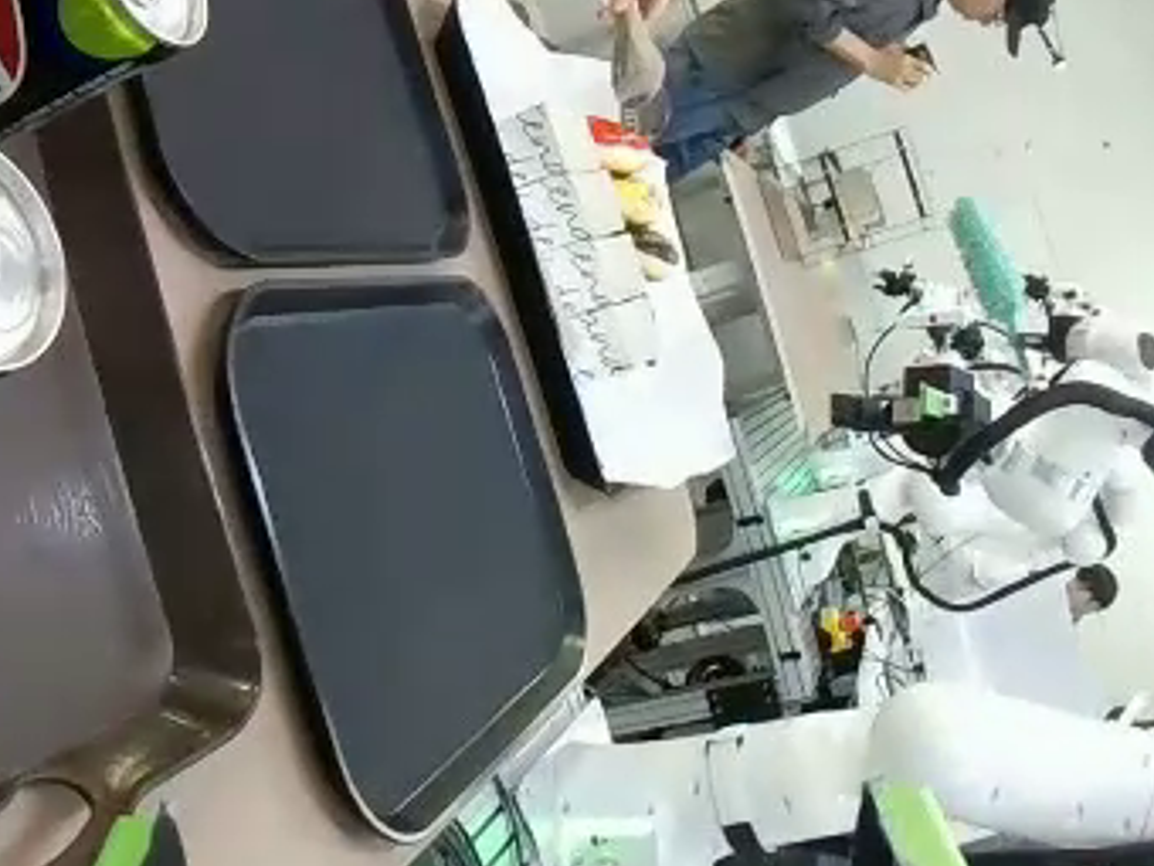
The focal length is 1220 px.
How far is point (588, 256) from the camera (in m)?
0.901
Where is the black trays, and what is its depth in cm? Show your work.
Location: (398, 534)
Opposite edges: (343, 288), (481, 778)
Span in the image = √((481 − 343)² + (778 − 288)²) = 509 px
Real span ≈ 26.4 cm
Depth = focal length × real span / span in the image = 1220 × 26.4 / 509 = 63.3 cm
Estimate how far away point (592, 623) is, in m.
0.841
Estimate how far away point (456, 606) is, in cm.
66.5
